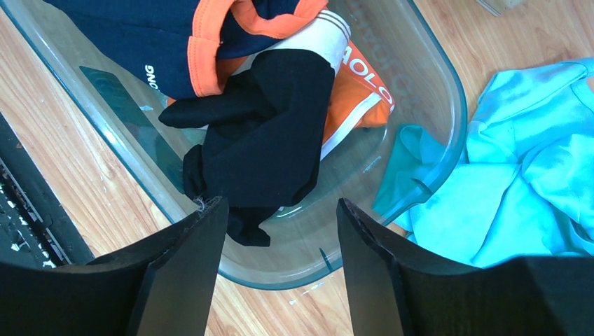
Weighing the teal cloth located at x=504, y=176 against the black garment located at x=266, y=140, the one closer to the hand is the black garment.
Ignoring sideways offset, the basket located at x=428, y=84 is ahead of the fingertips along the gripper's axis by fifteen centimetres.
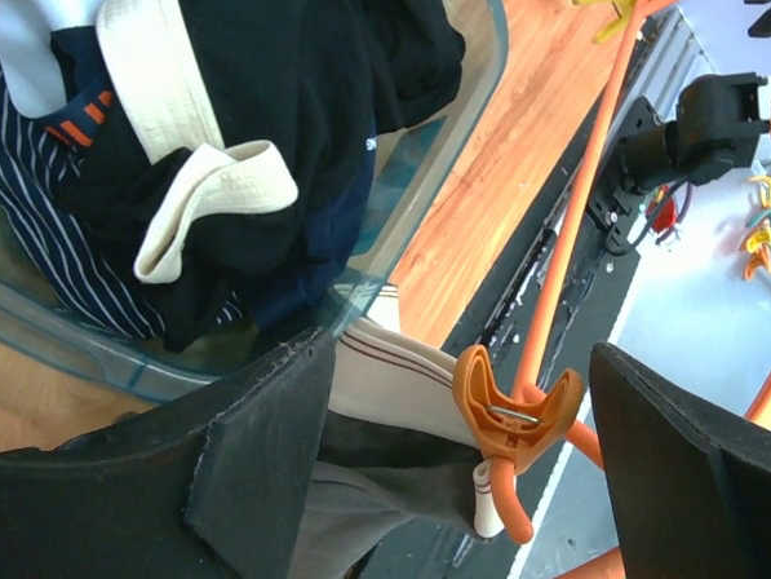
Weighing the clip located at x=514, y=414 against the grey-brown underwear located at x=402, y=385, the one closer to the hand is the clip.
